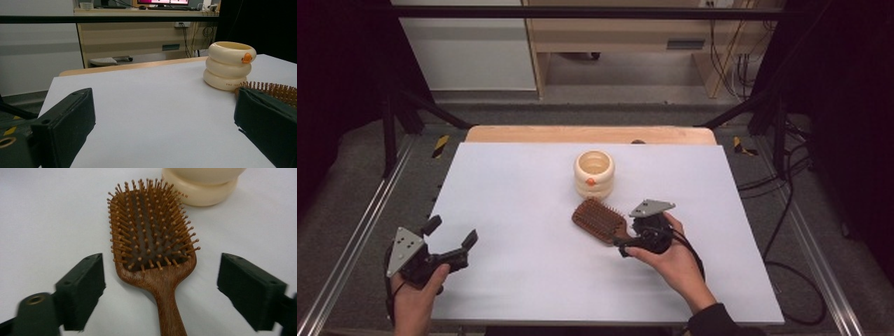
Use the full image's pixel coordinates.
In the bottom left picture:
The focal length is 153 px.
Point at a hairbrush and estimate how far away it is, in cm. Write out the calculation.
Pixel: (154, 248)
Edges: (113, 261), (195, 255)
Apparent size = √((195 - 113)² + (261 - 255)²) = 82 px
Real size ≈ 8.1 cm
Distance = focal length × real size / apparent size = 153 × 8.1 / 82 = 15.1 cm
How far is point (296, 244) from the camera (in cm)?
17.7
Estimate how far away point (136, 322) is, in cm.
13.6
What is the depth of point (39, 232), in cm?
18.6
